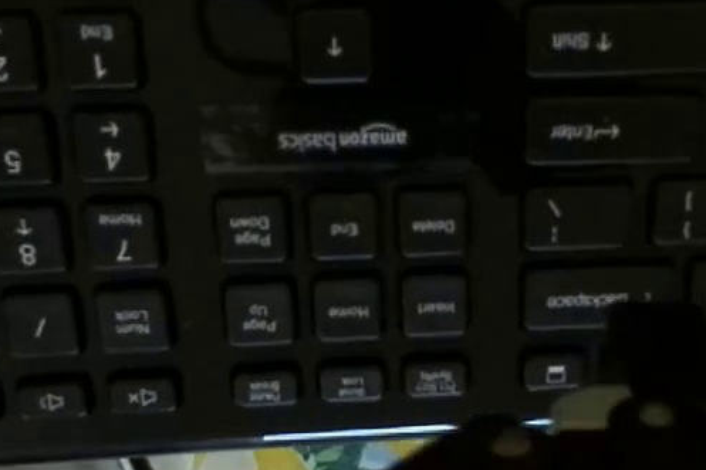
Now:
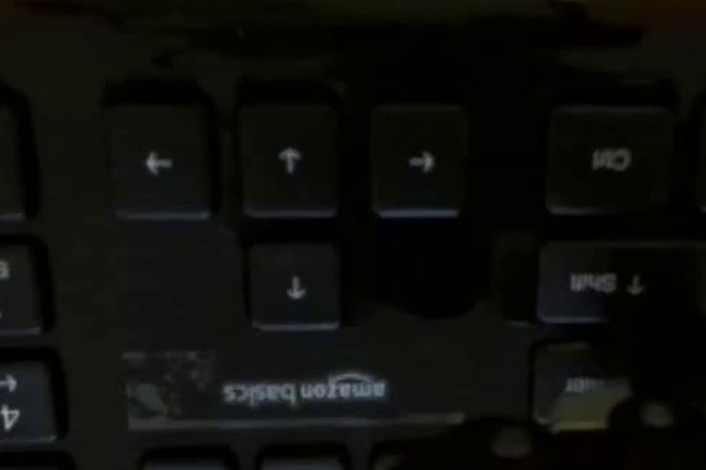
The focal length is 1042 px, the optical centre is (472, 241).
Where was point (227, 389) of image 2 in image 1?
[282, 138]
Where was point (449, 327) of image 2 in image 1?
[455, 82]
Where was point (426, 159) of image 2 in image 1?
out of view
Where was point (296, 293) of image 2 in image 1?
[334, 51]
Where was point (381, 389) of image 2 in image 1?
[403, 137]
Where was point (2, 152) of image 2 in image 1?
out of view
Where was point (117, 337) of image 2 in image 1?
[195, 92]
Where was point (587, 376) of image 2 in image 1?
[566, 124]
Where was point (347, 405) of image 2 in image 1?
[376, 151]
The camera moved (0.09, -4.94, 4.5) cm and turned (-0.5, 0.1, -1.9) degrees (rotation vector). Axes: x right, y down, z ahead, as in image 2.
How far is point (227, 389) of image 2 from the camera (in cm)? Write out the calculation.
In image 1: (282, 138)
Lens distortion: small
With the camera's turn undone = (282, 138) rotated by (0.5, -0.1, 1.9) degrees = (284, 122)
Parallax in y = 122 - 389 = -267 px
Pixels from centre = 122 - 241 = -119 px
Depth = (focal length · move down - pixels from centre · move ahead) / parallax = (1042 · (-4.94) - (-119) · 4.5) / (-267) = (-5147.48 - (-535.5)) / (-267) = -4611.98 / (-267) = 17.3 cm
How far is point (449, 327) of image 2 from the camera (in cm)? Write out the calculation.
In image 1: (455, 82)
Lens distortion: small
With the camera's turn undone = (455, 82) rotated by (0.5, -0.1, 1.9) degrees = (459, 72)
Parallax in y = 72 - 327 = -255 px
Pixels from centre = 72 - 241 = -169 px
Depth = (focal length · move down - pixels from centre · move ahead) / parallax = (1042 · (-4.94) - (-169) · 4.5) / (-255) = (-5147.48 - (-760.5)) / (-255) = -4386.98 / (-255) = 17.2 cm
